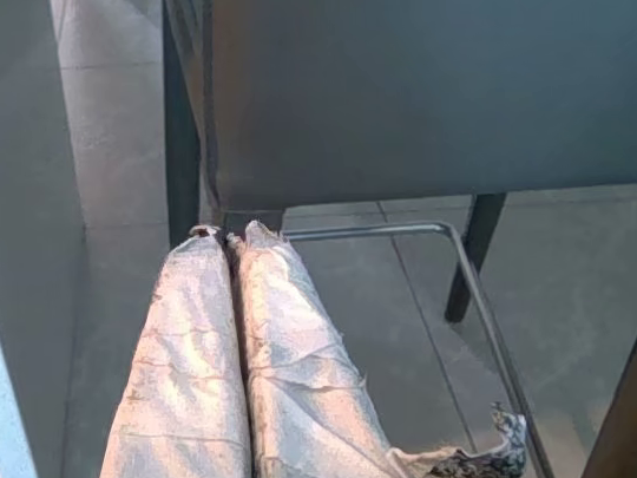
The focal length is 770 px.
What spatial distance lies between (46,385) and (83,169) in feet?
2.174

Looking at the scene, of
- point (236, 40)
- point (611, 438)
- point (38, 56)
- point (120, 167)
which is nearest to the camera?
point (236, 40)

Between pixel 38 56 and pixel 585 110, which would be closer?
pixel 585 110

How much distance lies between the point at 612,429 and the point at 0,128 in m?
0.588

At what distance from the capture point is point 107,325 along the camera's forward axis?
1095 mm

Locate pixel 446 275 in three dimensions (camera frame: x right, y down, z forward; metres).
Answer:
(0.189, 0.058, 1.238)

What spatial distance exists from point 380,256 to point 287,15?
90.3 cm

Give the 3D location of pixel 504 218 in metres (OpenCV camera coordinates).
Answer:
(0.294, -0.030, 1.350)

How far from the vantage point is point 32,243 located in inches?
30.89

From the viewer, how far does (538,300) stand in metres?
1.209

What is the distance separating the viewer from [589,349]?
3.746ft

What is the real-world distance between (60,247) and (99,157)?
49.5cm

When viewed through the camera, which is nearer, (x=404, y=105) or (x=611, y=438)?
(x=404, y=105)

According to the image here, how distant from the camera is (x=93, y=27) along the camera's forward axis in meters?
1.845

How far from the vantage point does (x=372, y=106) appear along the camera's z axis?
16.43 inches

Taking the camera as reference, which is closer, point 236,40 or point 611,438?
point 236,40

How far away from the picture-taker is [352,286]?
119.9 cm

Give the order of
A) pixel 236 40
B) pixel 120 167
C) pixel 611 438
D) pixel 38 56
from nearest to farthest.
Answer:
pixel 236 40 → pixel 611 438 → pixel 38 56 → pixel 120 167

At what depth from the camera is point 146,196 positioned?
134.7 centimetres

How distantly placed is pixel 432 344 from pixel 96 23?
1.232m

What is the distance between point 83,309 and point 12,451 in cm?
43.7

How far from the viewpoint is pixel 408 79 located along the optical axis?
0.411 m

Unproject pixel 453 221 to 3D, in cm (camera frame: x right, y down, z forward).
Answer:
(21.5, -2.7, 135.0)
